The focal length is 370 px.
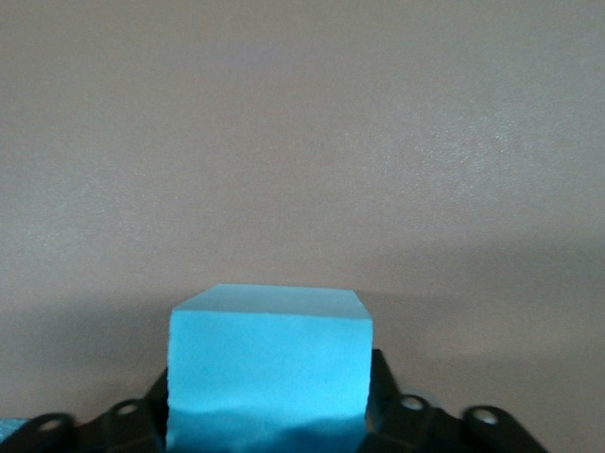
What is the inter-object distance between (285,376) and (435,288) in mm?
91

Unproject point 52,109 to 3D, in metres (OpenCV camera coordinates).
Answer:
(-0.120, -0.057, 0.173)

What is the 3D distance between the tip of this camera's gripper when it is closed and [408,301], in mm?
64

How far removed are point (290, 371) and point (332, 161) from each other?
0.097 m

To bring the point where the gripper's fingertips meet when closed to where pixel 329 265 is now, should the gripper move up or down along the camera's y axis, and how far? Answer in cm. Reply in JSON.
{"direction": "up", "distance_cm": 4.3}

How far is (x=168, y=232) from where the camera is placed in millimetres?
170

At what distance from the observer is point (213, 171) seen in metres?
0.170

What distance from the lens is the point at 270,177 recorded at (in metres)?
0.169

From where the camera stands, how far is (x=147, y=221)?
0.558 ft

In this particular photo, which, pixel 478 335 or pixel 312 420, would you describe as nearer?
pixel 312 420

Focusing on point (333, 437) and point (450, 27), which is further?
point (450, 27)

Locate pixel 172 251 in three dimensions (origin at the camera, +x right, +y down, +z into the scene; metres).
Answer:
(-0.061, 0.011, 0.169)

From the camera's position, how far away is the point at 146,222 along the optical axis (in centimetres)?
17.0

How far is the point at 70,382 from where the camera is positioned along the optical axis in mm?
170

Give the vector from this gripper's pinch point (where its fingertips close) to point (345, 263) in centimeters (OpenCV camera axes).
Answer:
(2.9, -4.3, 0.3)

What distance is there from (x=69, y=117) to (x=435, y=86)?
0.568ft

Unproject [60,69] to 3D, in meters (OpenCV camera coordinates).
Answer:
(-0.117, -0.076, 0.174)

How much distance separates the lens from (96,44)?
6.83 inches

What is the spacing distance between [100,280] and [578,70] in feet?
0.793

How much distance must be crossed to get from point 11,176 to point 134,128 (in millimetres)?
63

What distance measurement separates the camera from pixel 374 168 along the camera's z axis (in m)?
0.168

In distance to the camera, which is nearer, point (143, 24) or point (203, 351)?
point (203, 351)

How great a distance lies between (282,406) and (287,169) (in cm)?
10.1

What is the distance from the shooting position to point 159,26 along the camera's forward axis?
0.567ft

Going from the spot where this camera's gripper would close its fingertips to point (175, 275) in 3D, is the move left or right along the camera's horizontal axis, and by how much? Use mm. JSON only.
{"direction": "left", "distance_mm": 49}
